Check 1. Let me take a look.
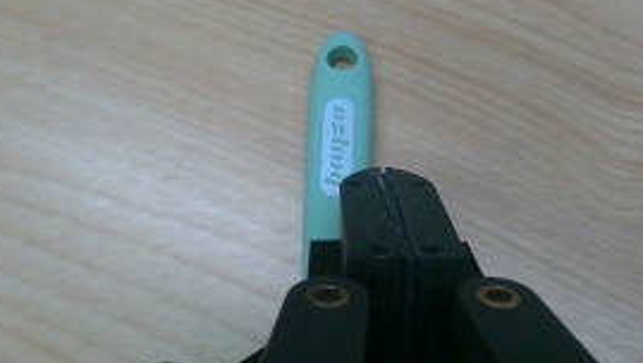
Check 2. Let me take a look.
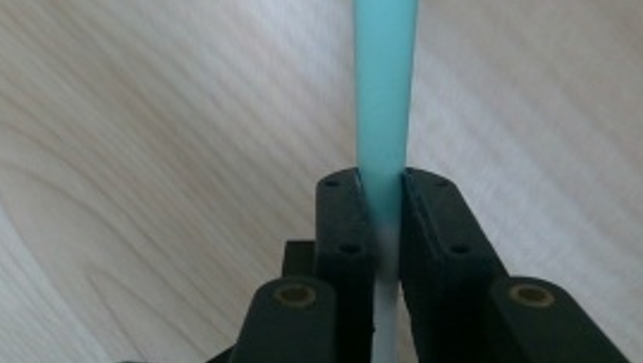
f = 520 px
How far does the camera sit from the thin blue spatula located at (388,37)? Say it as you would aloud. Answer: Eight centimetres
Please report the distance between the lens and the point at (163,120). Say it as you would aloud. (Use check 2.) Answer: Fourteen centimetres
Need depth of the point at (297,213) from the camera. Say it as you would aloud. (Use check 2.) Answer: Fourteen centimetres
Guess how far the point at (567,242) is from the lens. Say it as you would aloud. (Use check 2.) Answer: Fourteen centimetres
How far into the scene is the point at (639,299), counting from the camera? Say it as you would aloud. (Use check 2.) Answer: Fourteen centimetres
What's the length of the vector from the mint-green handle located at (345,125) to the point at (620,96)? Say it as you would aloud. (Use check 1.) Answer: Seven centimetres
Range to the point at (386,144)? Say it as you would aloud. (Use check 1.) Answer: Twelve centimetres
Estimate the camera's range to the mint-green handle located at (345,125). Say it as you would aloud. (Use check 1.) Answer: Ten centimetres
